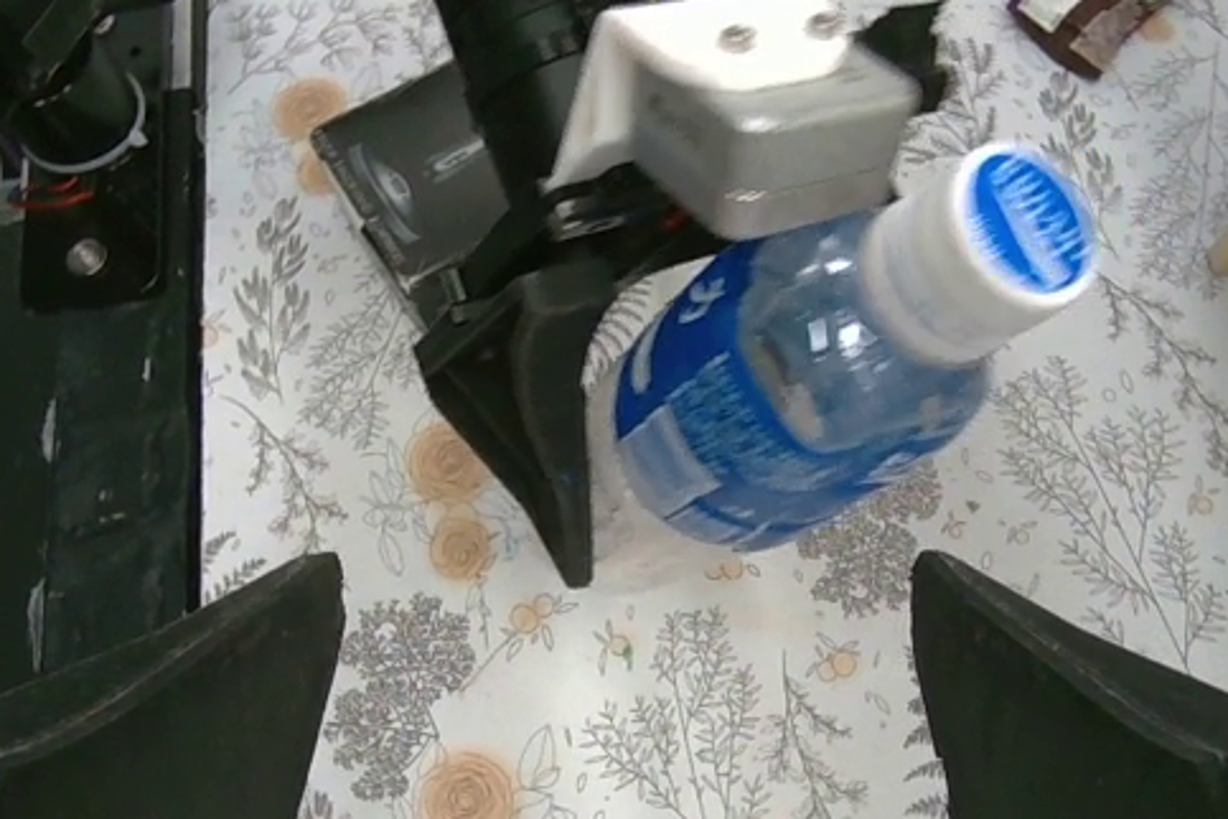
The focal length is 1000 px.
**Question:** Plotting raw top-origin pixel (x, y) centers on a standard y-up chart, which point sits nearer the chart's bottom, the bottle at (817, 362) or the blue label at (1025, 209)?
**Answer:** The blue label.

**Question:** To set a cup down as far from the bottle at (817, 362) as possible, which side of the image should it go on, right or left?
**Answer:** Left.

**Question:** If a detector's box slid from the bottle at (817, 362) onto the blue label at (1025, 209) by mistake, did it slide left or right?
**Answer:** Right.

**Question:** Zoomed in at the bottom of this image and scrolling up, which of the blue label at (1025, 209) or the bottle at (817, 362) comes into view first?
**Answer:** The bottle.

